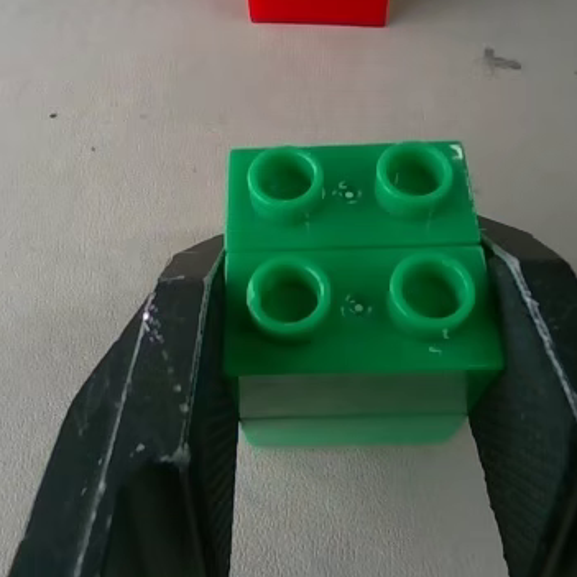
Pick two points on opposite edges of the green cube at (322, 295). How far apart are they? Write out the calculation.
Physical size ≈ 3.3 cm
Edge pixels: (225, 298), (492, 290)
Size in the image = √((492 - 225)² + (298 - 290)²) = 267 px
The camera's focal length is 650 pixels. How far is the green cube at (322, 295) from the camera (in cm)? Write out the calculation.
Distance = focal length × physical size / size in the image = 650 × 3.3 / 267 = 8.0 cm
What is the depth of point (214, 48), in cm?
15.5
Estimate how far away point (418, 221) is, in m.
0.084
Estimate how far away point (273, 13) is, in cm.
15.5
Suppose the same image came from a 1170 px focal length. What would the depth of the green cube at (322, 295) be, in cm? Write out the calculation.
Distance = focal length × physical size / size in the image = 1170 × 3.3 / 267 = 14.5 cm
